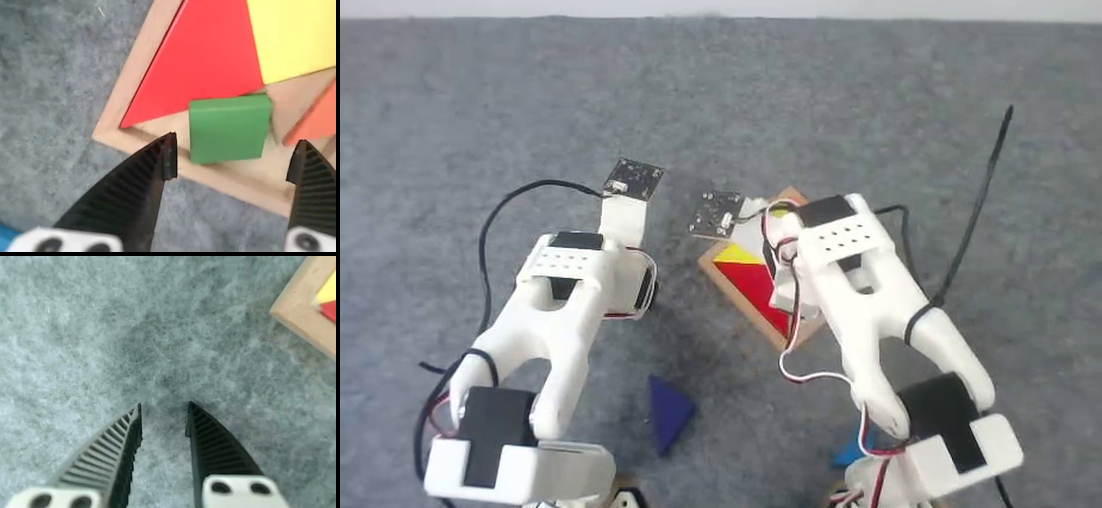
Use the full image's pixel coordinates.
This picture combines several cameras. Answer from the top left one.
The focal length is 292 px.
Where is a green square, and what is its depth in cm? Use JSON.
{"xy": [229, 128], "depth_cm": 13.7}
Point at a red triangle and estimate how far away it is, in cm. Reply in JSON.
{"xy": [202, 65], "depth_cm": 12.8}
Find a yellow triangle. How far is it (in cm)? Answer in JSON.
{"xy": [305, 13], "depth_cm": 12.0}
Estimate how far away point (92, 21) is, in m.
0.125
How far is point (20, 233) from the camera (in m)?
0.172
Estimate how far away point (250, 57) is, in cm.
12.8
